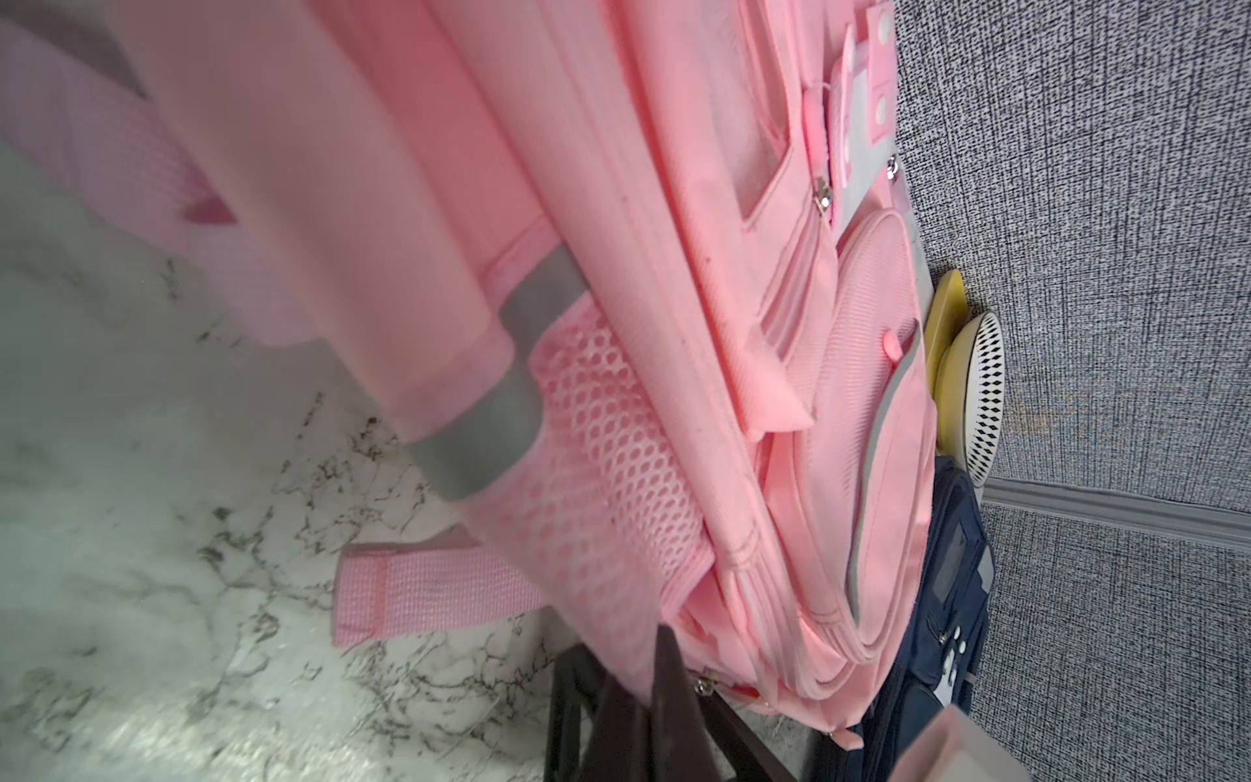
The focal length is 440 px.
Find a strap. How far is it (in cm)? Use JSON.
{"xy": [436, 584], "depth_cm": 14.5}
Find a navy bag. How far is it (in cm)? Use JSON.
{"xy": [932, 677], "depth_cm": 44.6}
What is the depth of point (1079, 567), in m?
0.69
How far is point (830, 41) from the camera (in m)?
0.21
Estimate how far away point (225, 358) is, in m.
0.11
